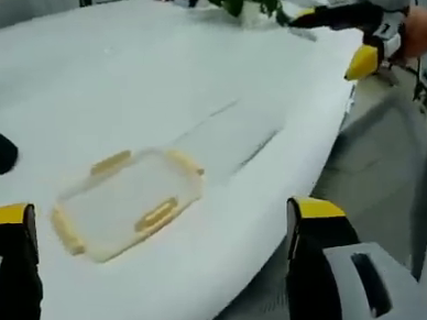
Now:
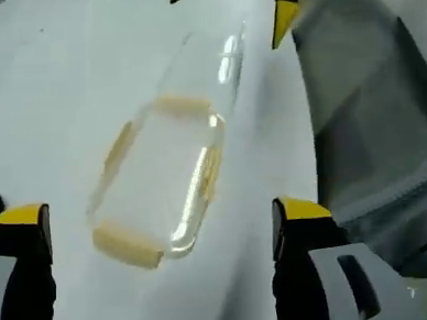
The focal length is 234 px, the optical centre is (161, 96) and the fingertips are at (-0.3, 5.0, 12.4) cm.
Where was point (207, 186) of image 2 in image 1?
[148, 227]
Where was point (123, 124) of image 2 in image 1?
[122, 150]
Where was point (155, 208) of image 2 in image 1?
[102, 220]
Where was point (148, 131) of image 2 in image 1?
[138, 168]
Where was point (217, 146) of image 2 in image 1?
[179, 204]
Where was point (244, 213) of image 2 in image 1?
[174, 259]
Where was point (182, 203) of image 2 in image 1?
[119, 229]
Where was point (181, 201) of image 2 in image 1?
[119, 227]
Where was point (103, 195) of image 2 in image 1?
[76, 194]
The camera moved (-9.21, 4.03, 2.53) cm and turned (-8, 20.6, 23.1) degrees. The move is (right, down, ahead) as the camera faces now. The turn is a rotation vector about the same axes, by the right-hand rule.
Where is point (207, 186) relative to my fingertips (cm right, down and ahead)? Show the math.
Match in image 1: (148, 227)
Lens distortion: large, but it has little effect on this depth
With the camera's turn undone = (148, 227) rotated by (8, -20.6, -23.1) degrees = (112, 204)
Disparity in x = 112 - 207 = -95 px
Pixels from centre = 112 - 161 = -49 px
Depth = (focal length * move right - pixels from centre * move ahead) / disparity = (234 * (-9.21) - (-49) * 2.53) / (-95) = (-2155.14 - (-123.97)) / (-95) = -2031.17 / (-95) = 21.4 cm
Right of the camera ~ 4.6 cm
Down from the camera ~ 8.8 cm
From the fingertips = (right, down, depth) - fingertips = (4.6, 8.8, 21.4) - (-0.3, 5.0, 12.4) = (4.9, 3.8, 9.0) cm
Between the fingers? no
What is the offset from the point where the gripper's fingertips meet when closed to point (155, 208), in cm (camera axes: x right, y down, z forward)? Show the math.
Match in image 1: (102, 220)
Lens distortion: large, but it has little effect on this depth
With the camera's turn undone = (102, 220) rotated by (8, -20.6, -23.1) degrees = (64, 224)
Disparity in x = 64 - 155 = -91 px
Pixels from centre = 64 - 161 = -97 px
Depth = (focal length * move right - pixels from centre * move ahead) / disparity = (234 * (-9.21) - (-97) * 2.53) / (-91) = (-2155.14 - (-245.41)) / (-91) = -1909.73 / (-91) = 21.0 cm
Right of the camera ~ -0.5 cm
Down from the camera ~ 10.9 cm
From the fingertips = (right, down, depth) - fingertips = (-0.5, 10.9, 21.0) - (-0.3, 5.0, 12.4) = (-0.2, 5.9, 8.6) cm
Between the fingers? no
